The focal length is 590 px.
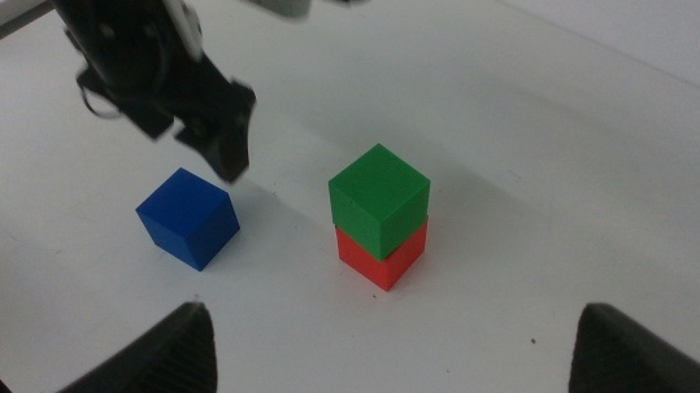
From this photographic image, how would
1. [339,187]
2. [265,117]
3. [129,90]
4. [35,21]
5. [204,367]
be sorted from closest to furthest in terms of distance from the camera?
[204,367] < [129,90] < [339,187] < [265,117] < [35,21]

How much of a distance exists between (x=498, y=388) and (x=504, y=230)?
0.14 metres

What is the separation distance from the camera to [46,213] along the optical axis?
506 millimetres

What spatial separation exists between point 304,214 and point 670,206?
0.31 metres

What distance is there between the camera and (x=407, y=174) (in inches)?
15.53

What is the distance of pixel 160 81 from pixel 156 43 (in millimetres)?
21

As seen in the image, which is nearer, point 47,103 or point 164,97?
point 164,97

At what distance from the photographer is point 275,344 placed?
1.409 ft

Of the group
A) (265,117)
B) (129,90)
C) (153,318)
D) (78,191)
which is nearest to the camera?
(129,90)

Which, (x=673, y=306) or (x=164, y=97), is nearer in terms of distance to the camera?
(x=164, y=97)

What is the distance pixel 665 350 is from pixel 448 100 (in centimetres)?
50.9

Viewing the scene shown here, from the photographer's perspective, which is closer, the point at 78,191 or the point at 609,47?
the point at 78,191

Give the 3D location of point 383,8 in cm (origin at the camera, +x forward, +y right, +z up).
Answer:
(67.7, 3.9, 21.7)

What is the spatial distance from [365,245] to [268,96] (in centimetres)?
23.8

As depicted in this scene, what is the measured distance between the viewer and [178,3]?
32.2 centimetres

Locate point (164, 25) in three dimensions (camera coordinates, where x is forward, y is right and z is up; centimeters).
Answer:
(32.2, -10.2, 9.4)

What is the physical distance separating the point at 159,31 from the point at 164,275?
8.50 inches

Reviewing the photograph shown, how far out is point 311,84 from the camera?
1.959ft

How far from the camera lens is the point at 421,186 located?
389 millimetres

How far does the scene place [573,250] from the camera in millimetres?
477

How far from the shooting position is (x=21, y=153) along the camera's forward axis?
54.8 cm

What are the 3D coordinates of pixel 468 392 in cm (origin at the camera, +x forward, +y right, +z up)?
(40.7, 8.2, -13.6)

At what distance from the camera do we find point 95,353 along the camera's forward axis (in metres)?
0.43
